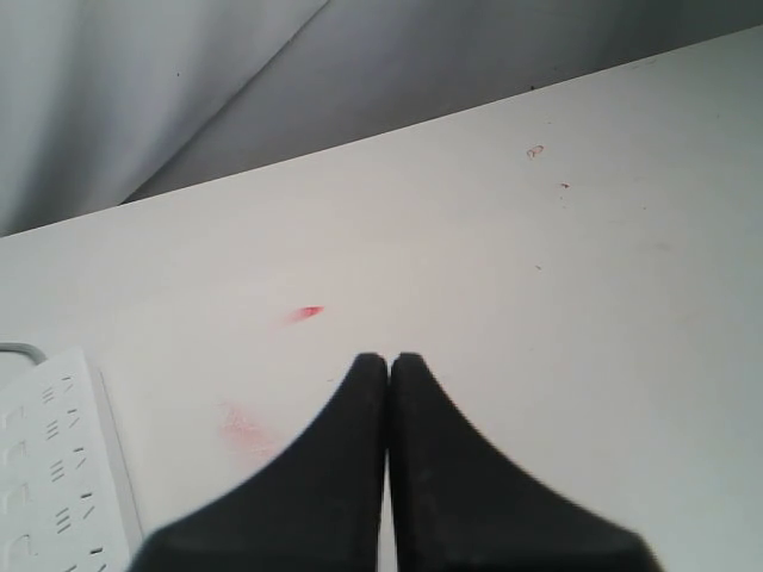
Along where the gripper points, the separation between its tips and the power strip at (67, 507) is 16.4 cm.
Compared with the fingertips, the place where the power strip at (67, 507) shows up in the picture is lower.
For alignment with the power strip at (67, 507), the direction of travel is left.
